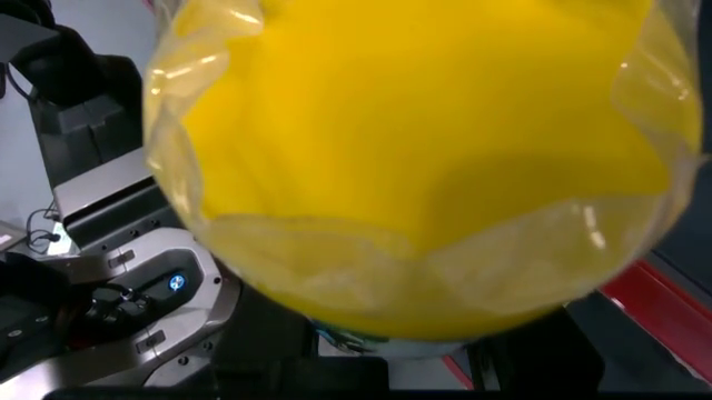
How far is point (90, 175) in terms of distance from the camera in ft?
1.477

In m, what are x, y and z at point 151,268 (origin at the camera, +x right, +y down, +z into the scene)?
(-0.228, 0.074, 0.409)

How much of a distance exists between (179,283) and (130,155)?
0.601 ft

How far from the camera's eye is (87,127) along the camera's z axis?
1.590 ft

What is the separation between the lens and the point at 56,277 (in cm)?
33.1

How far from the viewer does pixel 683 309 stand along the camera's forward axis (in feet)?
0.756

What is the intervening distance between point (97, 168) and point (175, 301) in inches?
7.94

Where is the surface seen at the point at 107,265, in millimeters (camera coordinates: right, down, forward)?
(-275, 70, 404)

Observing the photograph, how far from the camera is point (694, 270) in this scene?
22.8cm

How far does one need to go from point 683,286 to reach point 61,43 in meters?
0.657

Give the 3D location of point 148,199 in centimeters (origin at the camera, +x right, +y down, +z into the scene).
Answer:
(-25.6, -0.3, 45.1)

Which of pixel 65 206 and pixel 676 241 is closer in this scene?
pixel 676 241

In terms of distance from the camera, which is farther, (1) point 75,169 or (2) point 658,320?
(1) point 75,169

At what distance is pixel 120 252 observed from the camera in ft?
1.350

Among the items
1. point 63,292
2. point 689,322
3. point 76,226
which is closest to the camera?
point 689,322

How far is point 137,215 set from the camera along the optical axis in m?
0.448

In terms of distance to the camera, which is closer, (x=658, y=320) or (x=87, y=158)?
(x=658, y=320)

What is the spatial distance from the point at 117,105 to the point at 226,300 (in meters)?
0.325

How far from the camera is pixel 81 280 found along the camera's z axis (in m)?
0.378

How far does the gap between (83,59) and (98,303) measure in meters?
0.324

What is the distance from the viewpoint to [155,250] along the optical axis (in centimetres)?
41.1

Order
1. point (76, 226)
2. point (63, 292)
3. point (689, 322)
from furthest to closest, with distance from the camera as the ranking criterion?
point (76, 226) → point (63, 292) → point (689, 322)

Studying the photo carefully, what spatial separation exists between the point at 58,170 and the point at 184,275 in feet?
0.718
